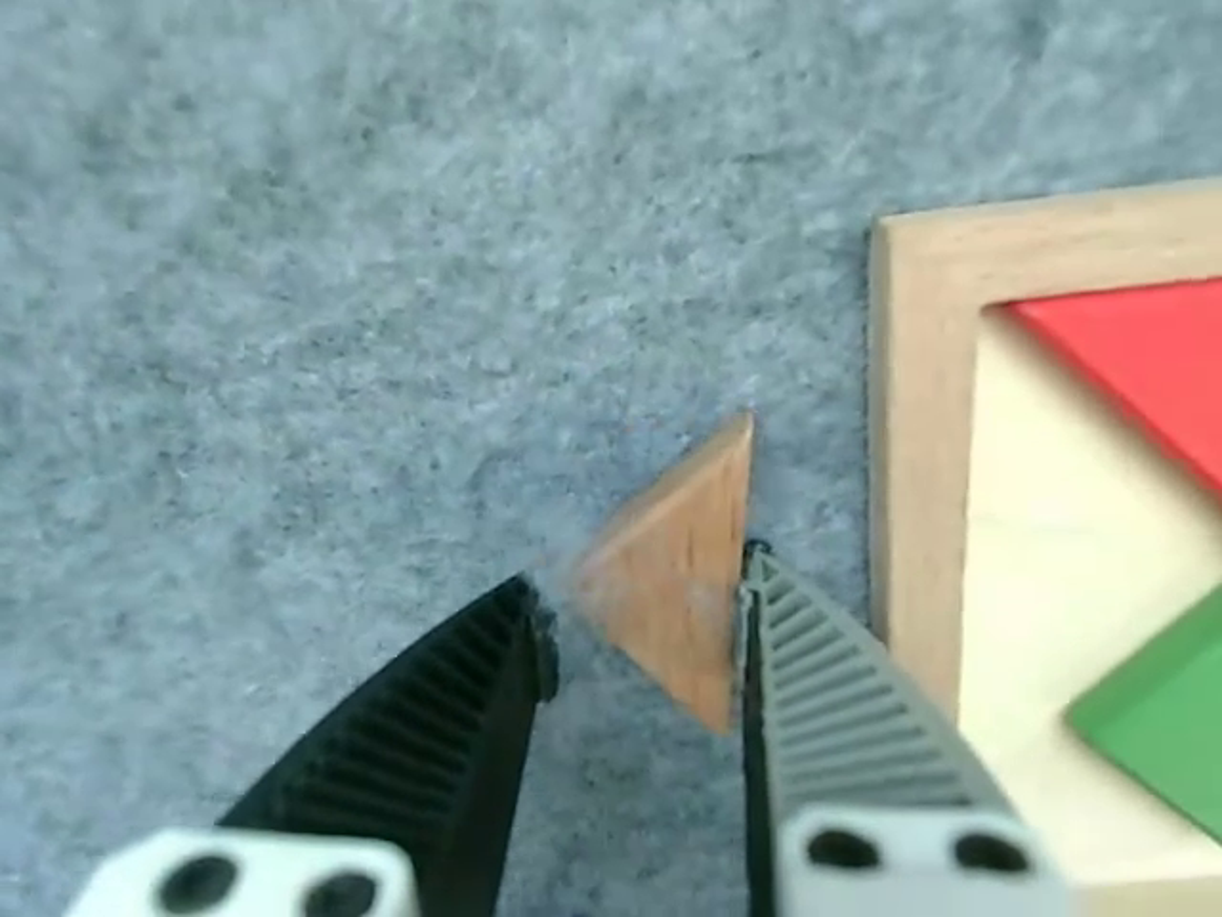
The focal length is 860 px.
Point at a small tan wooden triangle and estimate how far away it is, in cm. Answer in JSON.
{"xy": [671, 562], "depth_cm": 10.7}
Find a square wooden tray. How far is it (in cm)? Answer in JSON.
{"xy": [915, 381], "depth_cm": 9.9}
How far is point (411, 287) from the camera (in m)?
0.103
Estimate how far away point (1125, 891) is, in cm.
13.7
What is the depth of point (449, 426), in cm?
11.0
